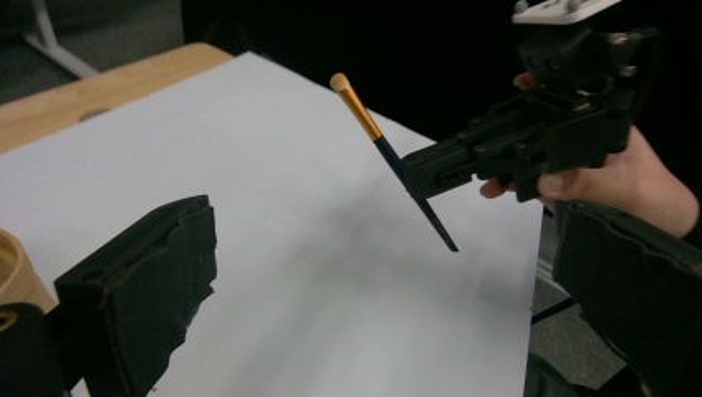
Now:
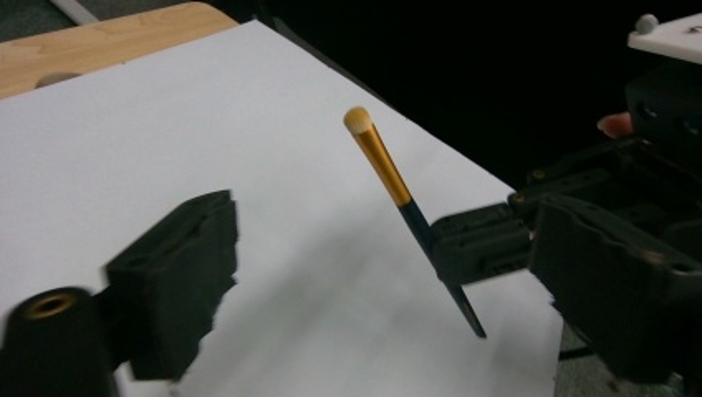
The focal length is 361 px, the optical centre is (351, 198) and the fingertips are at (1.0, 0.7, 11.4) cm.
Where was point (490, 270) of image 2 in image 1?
[443, 179]
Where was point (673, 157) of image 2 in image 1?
[560, 92]
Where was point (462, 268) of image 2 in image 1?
[425, 183]
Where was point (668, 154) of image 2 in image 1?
[557, 91]
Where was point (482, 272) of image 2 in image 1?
[438, 183]
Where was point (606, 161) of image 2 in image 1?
[520, 104]
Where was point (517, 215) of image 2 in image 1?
[460, 143]
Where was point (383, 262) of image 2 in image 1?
[379, 225]
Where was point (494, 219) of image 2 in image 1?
[443, 148]
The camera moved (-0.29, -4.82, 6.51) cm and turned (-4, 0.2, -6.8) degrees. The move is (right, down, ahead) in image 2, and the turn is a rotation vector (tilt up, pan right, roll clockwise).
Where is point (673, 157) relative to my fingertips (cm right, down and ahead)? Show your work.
Same point in image 1: (560, 92)
Lens distortion: small
Corrected for the turn = (560, 92) rotated by (4, -0.2, 6.8) degrees = (575, 91)
Shift in x = 575 − 673 = -98 px
Pixels from centre = 575 − 351 = 224 px
Depth = (focal length × move right − pixels from centre × move ahead) ÷ shift = (361 × (-0.29) − 224 × 6.51) ÷ (-98) = (-104.69 − 1458.24) ÷ (-98) = -1562.93 ÷ (-98) = 15.9 cm
Right of the camera ≈ 14.4 cm
Down from the camera ≈ -1.8 cm
From the fingertips = (right, down, depth) − fingertips = (14.4, -1.8, 15.9) − (1.0, 0.7, 11.4) = (13.4, -2.5, 4.5) cm
Between the fingers? no
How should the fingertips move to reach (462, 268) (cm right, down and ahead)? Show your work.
Same point in image 1: (425, 183)
Lens distortion: small
Corrected for the turn = (425, 183) rotated by (4, -0.2, 6.8) degrees = (427, 167)
Shift in y = 167 − 268 = -101 px
Pixels from centre = 167 − 198 = -31 px
Depth = (focal length × move down − pixels from centre × move ahead) ÷ shift = (361 × (-4.82) − (-31) × 6.51) ÷ (-101) = (-1740.02 − (-201.81)) ÷ (-101) = -1538.21 ÷ (-101) = 15.2 cm
Right of the camera = (x − centre x) × depth ÷ focal length = (462 − 351) × 15.2 ÷ 361 = 4.7 cm
Down from the camera = (y − centre y) × depth ÷ focal length = (268 − 198) × 15.2 ÷ 361 = 2.9 cm
From the fingertips = (right, down, depth) − fingertips = (4.7, 2.9, 15.2) − (1.0, 0.7, 11.4) = (3.7, 2.2, 3.8) cm
Between the fingers? no
